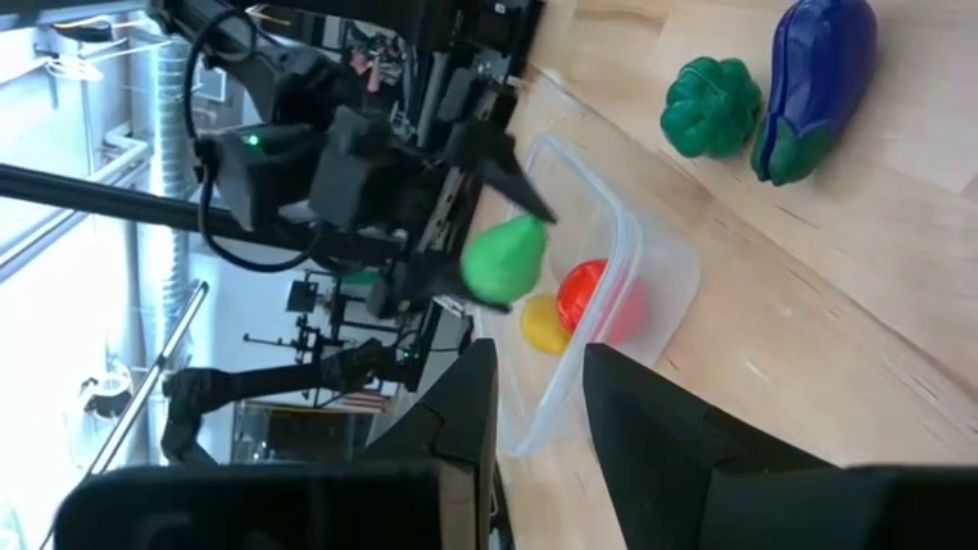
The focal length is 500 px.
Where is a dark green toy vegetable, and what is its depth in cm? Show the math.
Location: (708, 119)
Edges: (710, 58), (710, 155)
Span in pixels = 155 - 58 = 97 px
True span ≈ 4.6 cm
Distance from the camera = focal length × true span / span in pixels = 500 × 4.6 / 97 = 23.7 cm
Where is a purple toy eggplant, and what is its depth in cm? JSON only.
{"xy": [827, 28], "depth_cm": 18.7}
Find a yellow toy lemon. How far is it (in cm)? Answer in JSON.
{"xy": [544, 333], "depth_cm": 37.1}
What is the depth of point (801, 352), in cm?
20.8
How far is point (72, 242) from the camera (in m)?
3.320
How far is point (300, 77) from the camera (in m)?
0.371
